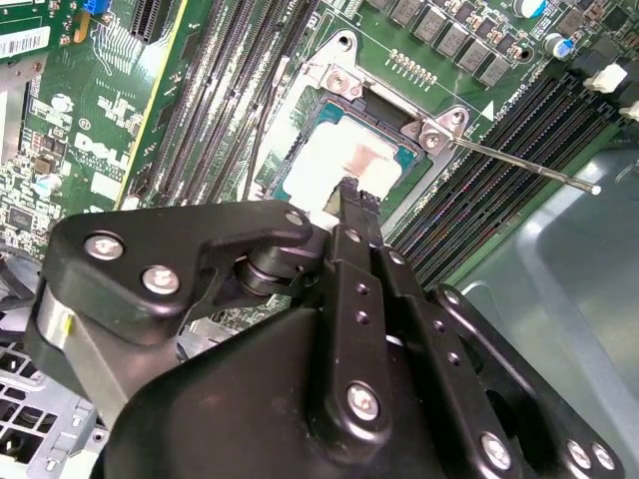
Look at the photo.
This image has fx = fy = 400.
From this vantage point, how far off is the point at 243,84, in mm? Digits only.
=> 160
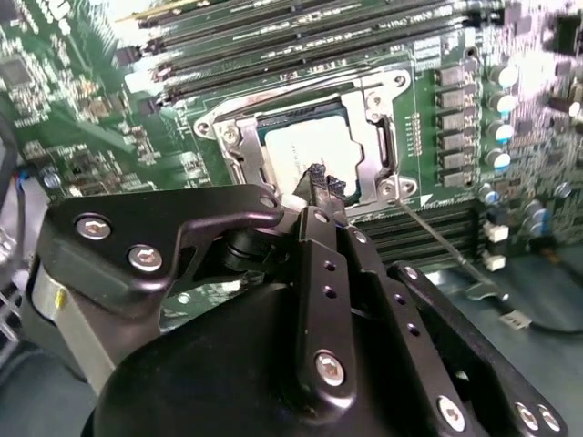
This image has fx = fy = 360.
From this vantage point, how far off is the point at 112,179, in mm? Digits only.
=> 188
